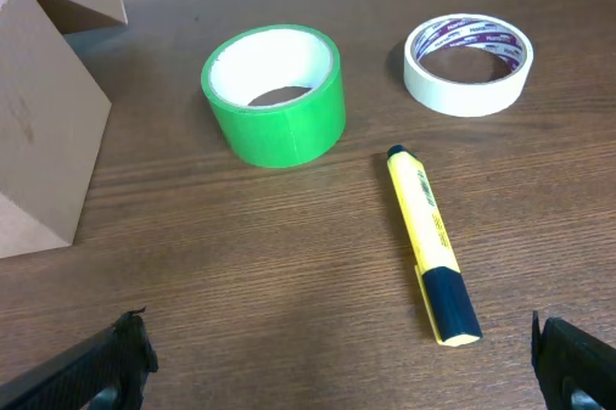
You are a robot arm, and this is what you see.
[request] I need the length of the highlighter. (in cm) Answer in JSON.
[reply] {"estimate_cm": 11.7}
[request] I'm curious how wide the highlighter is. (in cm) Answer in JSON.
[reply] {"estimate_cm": 1.9}
